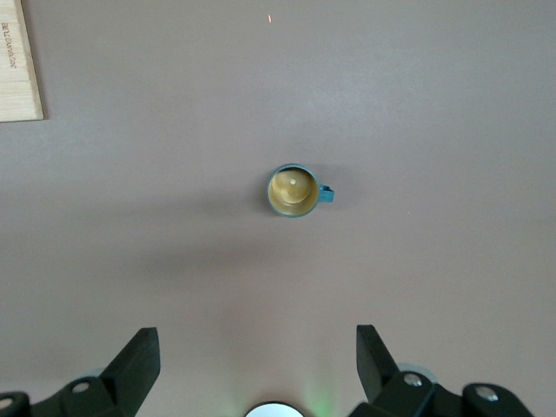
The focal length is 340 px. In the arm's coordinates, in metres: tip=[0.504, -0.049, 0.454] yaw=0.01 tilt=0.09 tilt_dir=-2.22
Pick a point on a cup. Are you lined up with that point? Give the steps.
Cup: pixel (294, 191)
Going straight down, the gripper lands at: (285, 196)
Gap right in the image: about 0.018 m
Gap up in the image: about 0.010 m
Image right, in the arm's axes = (cos(yaw), sin(yaw)) = (cos(0.01), sin(0.01)) = (1.000, 0.010)
Image up, in the arm's axes = (-sin(yaw), cos(yaw)) = (-0.010, 1.000)
Move = gap right * image right + gap up * image up = 0.018 * (1.000, 0.010) + 0.010 * (-0.010, 1.000) = (0.018, 0.010) m
Target = tip + move = (0.504, -0.049) + (0.018, 0.010) = (0.522, -0.039) m
Distance to move = sqrt(0.018^2 + 0.010^2) = 0.021 m
Lined up (within 0.02 m)? 0.021 >= 0.02, so no
